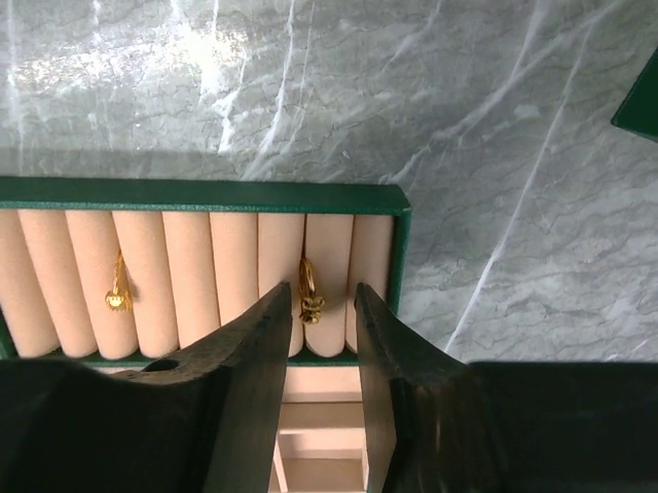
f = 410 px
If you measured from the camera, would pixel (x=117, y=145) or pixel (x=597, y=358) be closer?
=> Pixel (x=117, y=145).
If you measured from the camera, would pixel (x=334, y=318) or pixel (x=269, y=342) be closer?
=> Pixel (x=269, y=342).
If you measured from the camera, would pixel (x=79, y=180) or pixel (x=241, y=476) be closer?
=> Pixel (x=241, y=476).
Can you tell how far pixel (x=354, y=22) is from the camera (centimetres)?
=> 12.8 cm.
